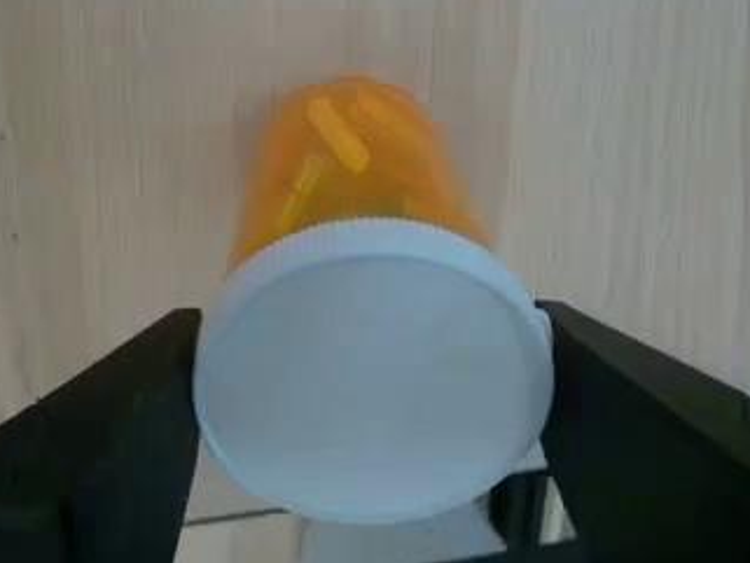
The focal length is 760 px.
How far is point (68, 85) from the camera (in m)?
0.143
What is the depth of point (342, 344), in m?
0.089
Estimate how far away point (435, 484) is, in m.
0.097
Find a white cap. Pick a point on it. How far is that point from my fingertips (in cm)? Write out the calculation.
Where the fingertips would meet: pixel (363, 337), depth ≈ 10.9 cm
White cap: pixel (372, 360), depth ≈ 9.0 cm
Ahead = object depth − fingertip depth = 9.0 − 10.9 = -1.9 cm
Right of the fingertips ≈ -0.1 cm
Down from the fingertips ≈ 0.0 cm
Total distance = √(ahead² + right² + down²) = √((-1.9)² + (-0.1)² + 0.0²) = 1.9 cm
